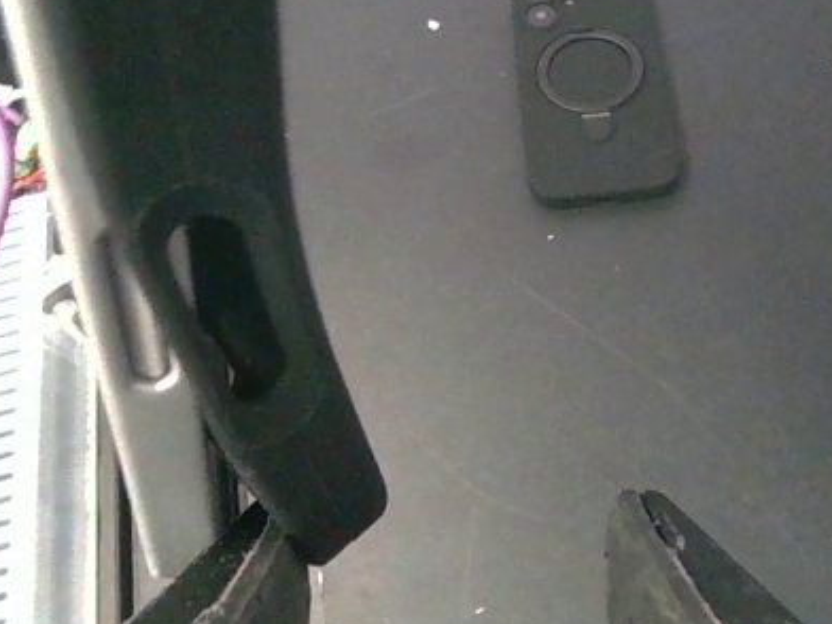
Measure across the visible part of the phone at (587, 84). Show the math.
Real size ≈ 8.1 cm
Edge pixels: (518, 94), (672, 74)
Size in the image = √((672 - 518)² + (94 - 74)²) = 155 px
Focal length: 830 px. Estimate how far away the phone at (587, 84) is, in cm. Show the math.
Distance = focal length × real size / size in the image = 830 × 8.1 / 155 = 43.4 cm
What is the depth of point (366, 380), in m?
0.391
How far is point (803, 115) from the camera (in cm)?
41.5
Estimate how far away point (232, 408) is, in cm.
6.5
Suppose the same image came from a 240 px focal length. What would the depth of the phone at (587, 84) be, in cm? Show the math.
Distance = focal length × real size / size in the image = 240 × 8.1 / 155 = 12.5 cm
